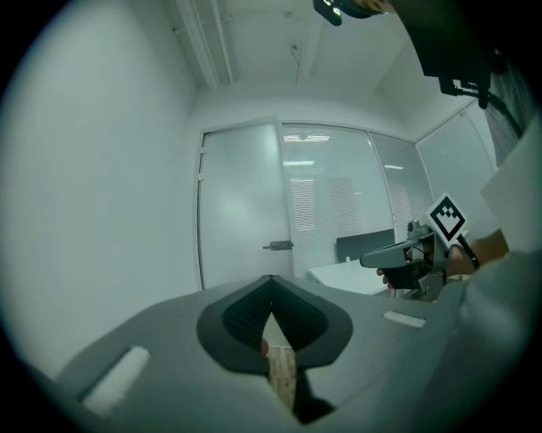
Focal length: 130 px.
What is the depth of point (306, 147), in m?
1.230
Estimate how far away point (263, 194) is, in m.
1.170
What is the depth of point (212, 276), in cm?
107.8
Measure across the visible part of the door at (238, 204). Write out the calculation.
Actual span ~ 85.8 cm
Edges: (198, 209), (286, 200)
Span in the image = sqrt((286 - 198)**2 + (209 - 200)**2) = 88 px
